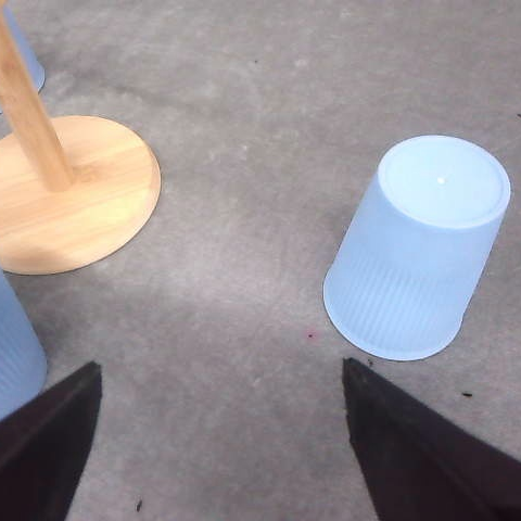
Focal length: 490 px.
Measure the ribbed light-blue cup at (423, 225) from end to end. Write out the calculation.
Actual size ≈ 12.7 cm
Endpoints: (372, 353), (458, 139)
Size in the image = sqrt((458 - 372)^2 + (353 - 139)^2) = 231 px
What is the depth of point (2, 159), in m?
0.390
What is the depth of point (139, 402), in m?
0.286
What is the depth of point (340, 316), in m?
0.298
